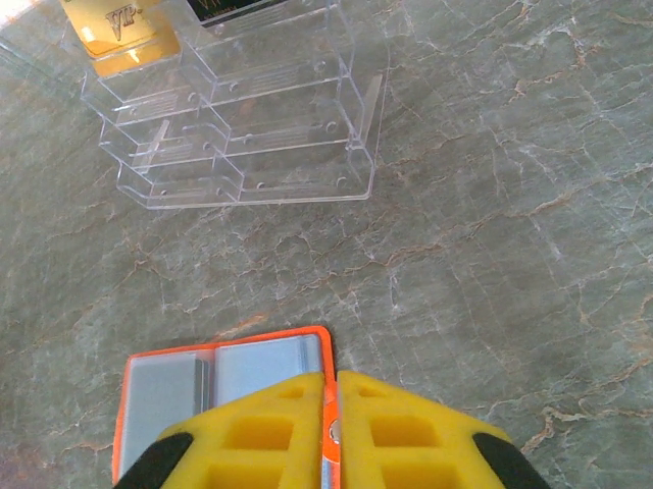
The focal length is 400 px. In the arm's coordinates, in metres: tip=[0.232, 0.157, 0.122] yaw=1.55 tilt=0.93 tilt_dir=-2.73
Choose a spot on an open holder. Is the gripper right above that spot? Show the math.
Open holder: at (163, 387)
Spot straight below the gripper: (446, 391)
Gap right in the image ≈ -0.163 m
Gap up in the image ≈ 0.001 m
Image right, in the arm's axes = (cos(yaw), sin(yaw)) = (cos(1.55), sin(1.55)) = (0.021, 1.000)
Image up, in the arm's axes = (-sin(yaw), cos(yaw)) = (-1.000, 0.021)
Move = gap right × image right + gap up × image up = -0.163 × (0.021, 1.000) + 0.001 × (-1.000, 0.021) = (-0.004, -0.163) m
Target = tip + move = (0.232, 0.157) + (-0.004, -0.163) = (0.228, -0.006) m
Distance to move = √((-0.004)² + (-0.163)²) = 0.163 m
Lined up (within 0.02 m)? 0.163 ≥ 0.02, so no
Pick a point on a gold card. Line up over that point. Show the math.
Gold card: at (112, 33)
Spot straight below the gripper: (446, 391)
Gap right in the image ≈ -0.174 m
Gap up in the image ≈ 0.220 m
Image right, in the arm's axes = (cos(yaw), sin(yaw)) = (cos(1.55), sin(1.55)) = (0.021, 1.000)
Image up, in the arm's axes = (-sin(yaw), cos(yaw)) = (-1.000, 0.021)
Move = gap right × image right + gap up × image up = -0.174 × (0.021, 1.000) + 0.220 × (-1.000, 0.021) = (-0.224, -0.169) m
Target = tip + move = (0.232, 0.157) + (-0.224, -0.169) = (0.008, -0.012) m
Distance to move = √((-0.224)² + (-0.169)²) = 0.281 m
Lined up to begin with (within 0.02 m)? 0.281 ≥ 0.02, so no
